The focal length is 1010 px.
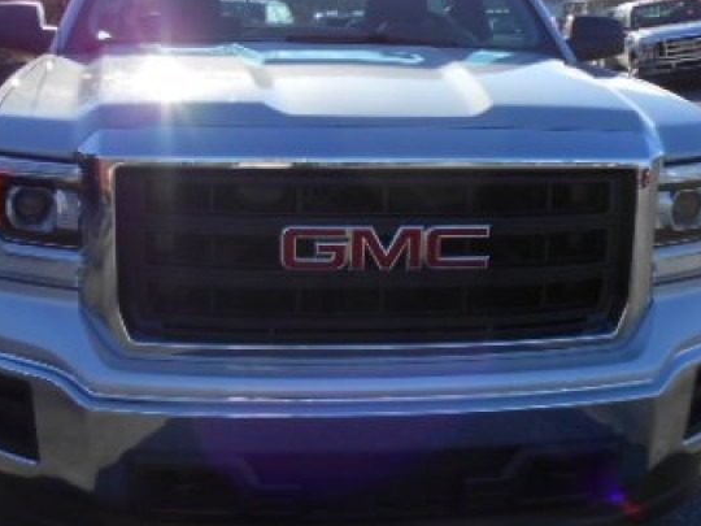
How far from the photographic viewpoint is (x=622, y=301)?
2.45 metres

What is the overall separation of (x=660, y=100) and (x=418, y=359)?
1.10 m

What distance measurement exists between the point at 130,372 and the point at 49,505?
15.7 inches

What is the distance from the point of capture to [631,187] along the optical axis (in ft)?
7.85

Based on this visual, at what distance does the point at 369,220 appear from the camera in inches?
89.4

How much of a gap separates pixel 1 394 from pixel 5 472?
20 cm

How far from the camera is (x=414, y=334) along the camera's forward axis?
7.69ft

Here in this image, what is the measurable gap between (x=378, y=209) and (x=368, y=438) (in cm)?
51

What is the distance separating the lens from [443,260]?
2322mm

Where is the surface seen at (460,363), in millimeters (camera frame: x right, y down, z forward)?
(249, 227, 2308)

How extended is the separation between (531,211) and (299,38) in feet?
4.53

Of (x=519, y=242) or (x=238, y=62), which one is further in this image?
(x=238, y=62)

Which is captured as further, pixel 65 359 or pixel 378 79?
pixel 378 79

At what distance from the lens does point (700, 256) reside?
8.52 ft

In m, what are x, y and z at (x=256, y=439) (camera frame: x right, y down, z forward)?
(-0.20, 0.37, 2.14)

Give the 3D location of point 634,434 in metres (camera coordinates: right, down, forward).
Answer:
(0.65, 0.39, 2.34)

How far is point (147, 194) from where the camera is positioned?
2.23 meters

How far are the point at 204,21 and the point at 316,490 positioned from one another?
1.87 meters

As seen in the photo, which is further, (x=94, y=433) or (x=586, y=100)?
(x=586, y=100)

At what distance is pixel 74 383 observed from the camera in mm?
2183

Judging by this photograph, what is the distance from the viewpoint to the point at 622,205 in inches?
94.7
